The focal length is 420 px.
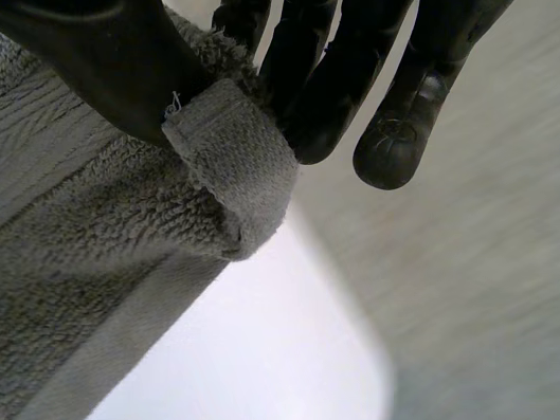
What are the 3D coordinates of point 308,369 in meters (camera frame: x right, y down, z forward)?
(0.032, 0.180, 0.479)

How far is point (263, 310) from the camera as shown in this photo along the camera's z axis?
477mm

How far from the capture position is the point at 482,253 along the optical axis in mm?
556

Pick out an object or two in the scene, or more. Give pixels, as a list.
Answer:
- towel (101, 227)

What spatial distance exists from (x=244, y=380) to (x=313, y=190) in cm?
30.4

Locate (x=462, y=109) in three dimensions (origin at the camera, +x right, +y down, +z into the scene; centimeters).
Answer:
(22.1, -12.3, 51.4)

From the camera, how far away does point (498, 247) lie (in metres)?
0.547

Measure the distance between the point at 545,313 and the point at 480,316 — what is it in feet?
0.246

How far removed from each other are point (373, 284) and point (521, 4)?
0.395m

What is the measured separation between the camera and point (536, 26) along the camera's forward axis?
1.520 feet

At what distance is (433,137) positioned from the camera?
536mm

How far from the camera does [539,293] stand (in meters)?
0.545

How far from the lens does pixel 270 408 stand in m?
0.400

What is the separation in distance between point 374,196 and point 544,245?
0.211 metres

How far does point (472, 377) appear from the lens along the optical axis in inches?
24.09
